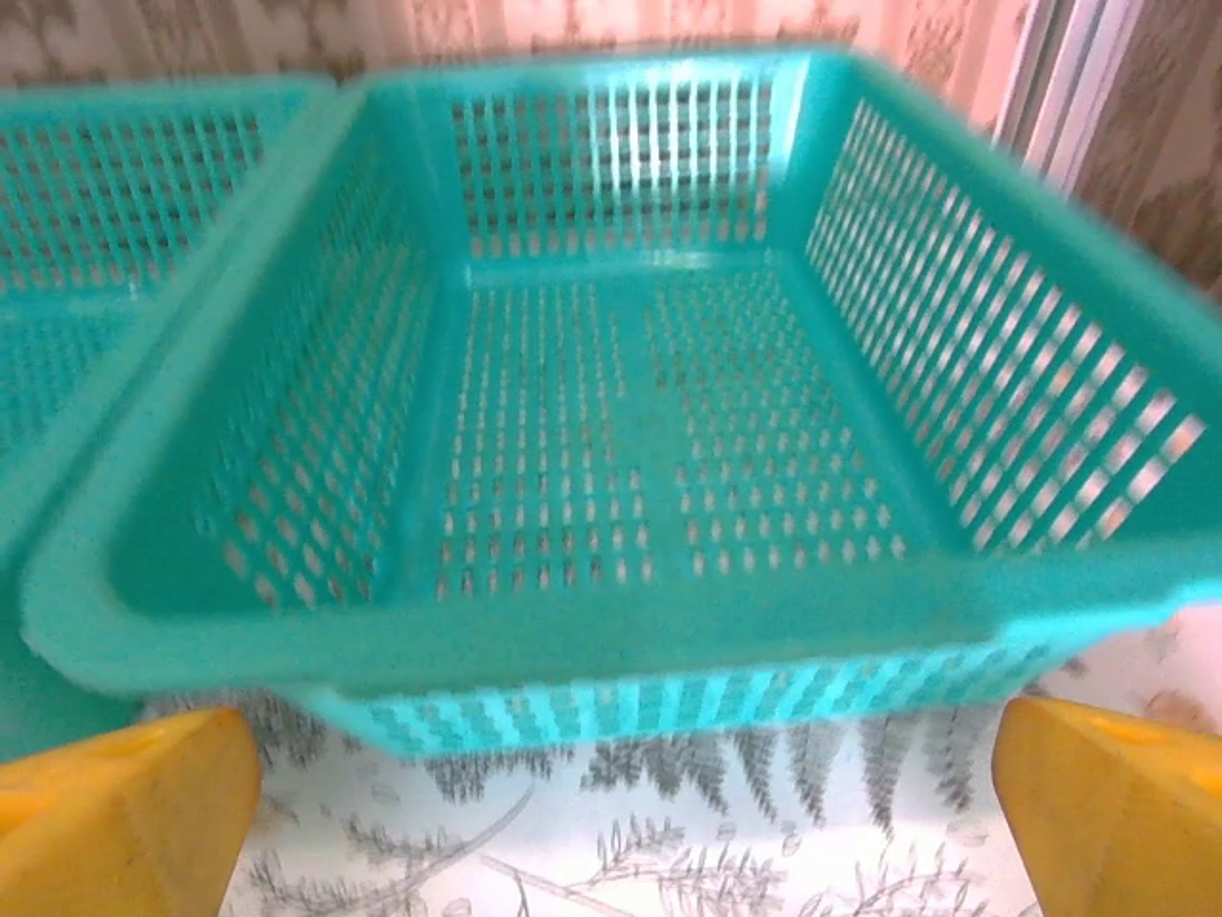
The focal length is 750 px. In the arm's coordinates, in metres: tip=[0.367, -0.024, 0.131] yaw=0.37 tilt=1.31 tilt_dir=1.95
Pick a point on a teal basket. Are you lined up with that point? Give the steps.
Teal basket: pixel (573, 640)
Where the gripper would land if lowered vertically: below the picture
Gap right in the picture ≈ -0.009 m
Gap up in the picture ≈ 0.025 m
Picture right, in the arm's axes = (cos(yaw), sin(yaw)) = (cos(0.37), sin(0.37)) = (0.932, 0.362)
Picture up, in the arm's axes = (-sin(yaw), cos(yaw)) = (-0.362, 0.932)
Move = gap right * picture right + gap up * picture up = -0.009 * (0.932, 0.362) + 0.025 * (-0.362, 0.932) = (-0.017, 0.020) m
Goal = tip + move = (0.367, -0.024) + (-0.017, 0.020) = (0.350, -0.004) m
Distance to move = sqrt((-0.017)^2 + 0.020^2) = 0.026 m
Lined up (within 0.02 m)? 0.026 >= 0.02, so no
